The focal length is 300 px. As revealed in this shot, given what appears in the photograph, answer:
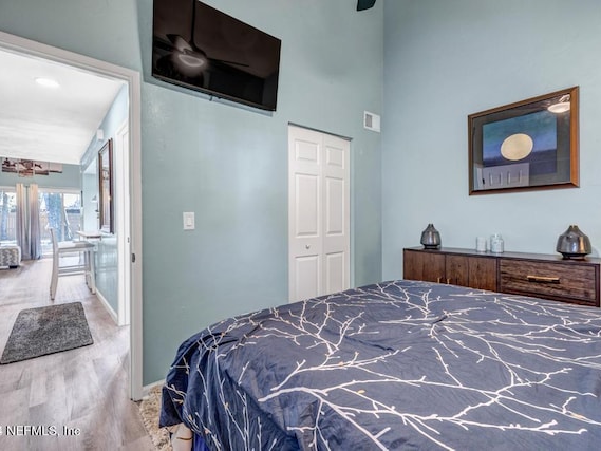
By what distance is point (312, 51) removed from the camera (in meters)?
2.89

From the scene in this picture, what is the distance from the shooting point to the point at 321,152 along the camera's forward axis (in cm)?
307

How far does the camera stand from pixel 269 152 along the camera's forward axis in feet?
8.49

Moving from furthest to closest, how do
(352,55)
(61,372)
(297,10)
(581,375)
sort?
(352,55) > (297,10) > (61,372) > (581,375)

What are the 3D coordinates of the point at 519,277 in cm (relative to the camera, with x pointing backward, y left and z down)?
(-217, -156, 37)

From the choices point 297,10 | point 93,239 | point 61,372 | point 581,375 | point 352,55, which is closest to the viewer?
point 581,375

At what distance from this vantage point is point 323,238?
123 inches

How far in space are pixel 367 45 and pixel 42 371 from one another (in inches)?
168

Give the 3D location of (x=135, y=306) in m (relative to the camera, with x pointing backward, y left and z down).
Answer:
(-1.94, 1.05, 0.52)

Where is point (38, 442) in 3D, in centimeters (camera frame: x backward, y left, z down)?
(-160, 138, 114)

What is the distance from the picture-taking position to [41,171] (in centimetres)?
787

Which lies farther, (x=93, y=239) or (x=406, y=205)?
(x=93, y=239)

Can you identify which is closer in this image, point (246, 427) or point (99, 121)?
point (246, 427)

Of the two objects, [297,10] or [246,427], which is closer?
[246,427]

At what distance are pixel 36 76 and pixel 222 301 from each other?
2.84m

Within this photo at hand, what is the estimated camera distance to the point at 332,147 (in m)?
3.17

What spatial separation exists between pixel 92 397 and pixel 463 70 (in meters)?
4.01

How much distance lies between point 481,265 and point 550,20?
1977 millimetres

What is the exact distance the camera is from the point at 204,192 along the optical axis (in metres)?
2.23

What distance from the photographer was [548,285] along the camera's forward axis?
6.70 feet

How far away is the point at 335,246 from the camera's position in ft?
10.6

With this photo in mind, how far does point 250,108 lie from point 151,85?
29.2 inches

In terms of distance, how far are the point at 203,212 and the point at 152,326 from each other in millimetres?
840
